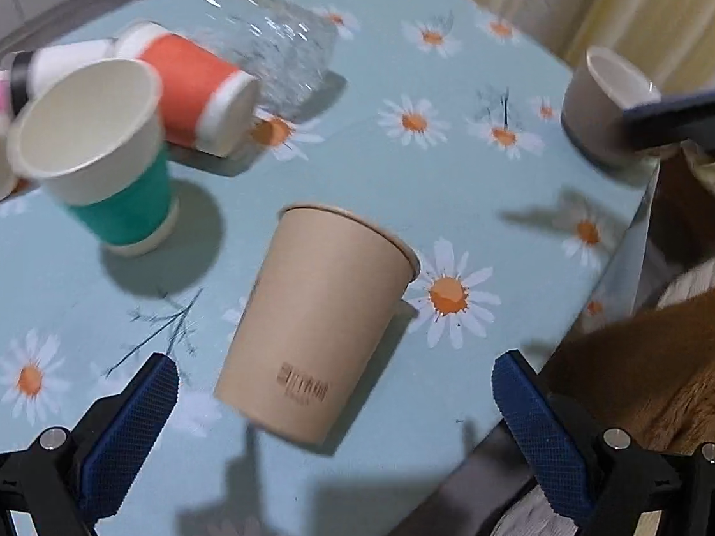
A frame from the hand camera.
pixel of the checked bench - No checked bench in view.
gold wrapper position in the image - Not in this picture.
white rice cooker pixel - No white rice cooker visible.
pixel of the orange cup - (x=197, y=89)
